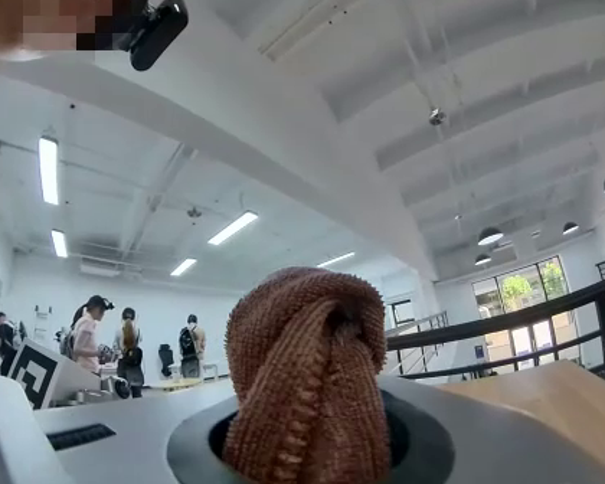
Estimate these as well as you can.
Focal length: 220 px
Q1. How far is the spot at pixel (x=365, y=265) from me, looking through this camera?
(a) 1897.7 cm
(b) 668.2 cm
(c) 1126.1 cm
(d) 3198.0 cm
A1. b

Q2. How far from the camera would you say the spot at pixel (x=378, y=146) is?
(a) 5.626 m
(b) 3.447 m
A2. b

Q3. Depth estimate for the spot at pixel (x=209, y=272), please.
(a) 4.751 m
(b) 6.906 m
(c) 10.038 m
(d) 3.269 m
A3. b

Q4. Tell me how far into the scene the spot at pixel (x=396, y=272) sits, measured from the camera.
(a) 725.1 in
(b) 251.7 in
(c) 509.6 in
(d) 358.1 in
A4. b

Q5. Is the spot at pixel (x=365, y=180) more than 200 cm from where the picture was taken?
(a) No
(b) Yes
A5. b

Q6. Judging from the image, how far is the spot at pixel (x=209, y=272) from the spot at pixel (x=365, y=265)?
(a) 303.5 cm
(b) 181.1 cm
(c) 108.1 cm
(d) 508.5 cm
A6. d

